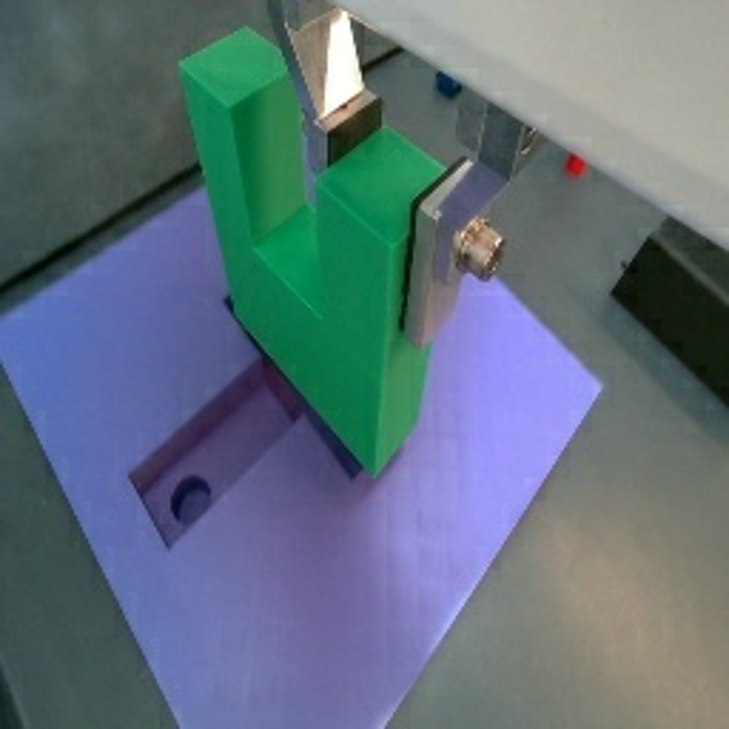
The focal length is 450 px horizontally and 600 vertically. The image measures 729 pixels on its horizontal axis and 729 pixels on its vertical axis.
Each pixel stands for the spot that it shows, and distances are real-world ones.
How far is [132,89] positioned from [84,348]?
17.5cm

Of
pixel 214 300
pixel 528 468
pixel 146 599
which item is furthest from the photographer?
pixel 214 300

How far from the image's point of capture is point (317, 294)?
0.17m

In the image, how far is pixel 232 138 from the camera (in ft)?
0.50

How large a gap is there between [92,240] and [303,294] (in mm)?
233

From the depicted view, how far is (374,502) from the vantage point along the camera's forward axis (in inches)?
8.10

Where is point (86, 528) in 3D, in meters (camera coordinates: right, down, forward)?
(-0.115, 0.051, 0.189)

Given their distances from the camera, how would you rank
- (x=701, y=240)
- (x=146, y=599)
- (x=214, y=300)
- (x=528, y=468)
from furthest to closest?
1. (x=701, y=240)
2. (x=214, y=300)
3. (x=528, y=468)
4. (x=146, y=599)

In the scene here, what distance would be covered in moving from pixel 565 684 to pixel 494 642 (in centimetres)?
3.9

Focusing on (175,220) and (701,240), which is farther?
(701,240)

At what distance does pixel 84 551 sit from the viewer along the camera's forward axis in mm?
235

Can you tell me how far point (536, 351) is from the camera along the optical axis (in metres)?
0.25

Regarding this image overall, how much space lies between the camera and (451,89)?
428 millimetres

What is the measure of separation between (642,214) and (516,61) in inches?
15.76

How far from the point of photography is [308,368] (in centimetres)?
19.0

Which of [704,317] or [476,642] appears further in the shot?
[704,317]

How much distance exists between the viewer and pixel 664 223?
359 millimetres

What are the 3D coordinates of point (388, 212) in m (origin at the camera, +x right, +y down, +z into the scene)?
(0.009, -0.032, 0.121)

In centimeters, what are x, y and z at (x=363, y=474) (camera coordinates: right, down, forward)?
(0.3, 3.8, 21.1)

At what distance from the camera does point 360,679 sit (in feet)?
0.58

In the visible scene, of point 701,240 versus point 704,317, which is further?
point 701,240

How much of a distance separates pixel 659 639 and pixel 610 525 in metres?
0.05

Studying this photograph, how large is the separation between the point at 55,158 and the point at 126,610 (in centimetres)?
24.4
